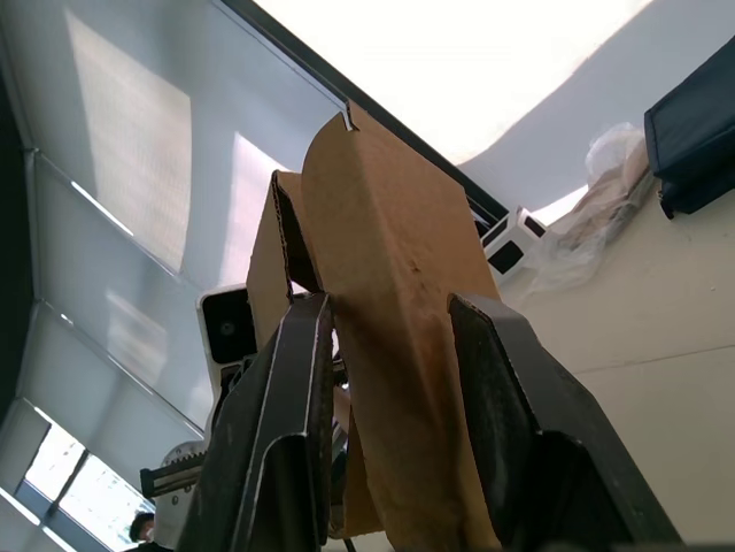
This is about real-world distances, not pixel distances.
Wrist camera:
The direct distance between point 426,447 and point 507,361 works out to 2.7 centimeters.
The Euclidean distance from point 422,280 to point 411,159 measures 4.8 centimeters.
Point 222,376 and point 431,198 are 17.0 centimeters apart.
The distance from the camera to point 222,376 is 24.8 centimeters.
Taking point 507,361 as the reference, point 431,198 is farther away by 6.5 centimeters.
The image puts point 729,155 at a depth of 37.3 centimeters.
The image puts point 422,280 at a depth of 10.1 centimeters.
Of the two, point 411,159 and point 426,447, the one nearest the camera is point 426,447.
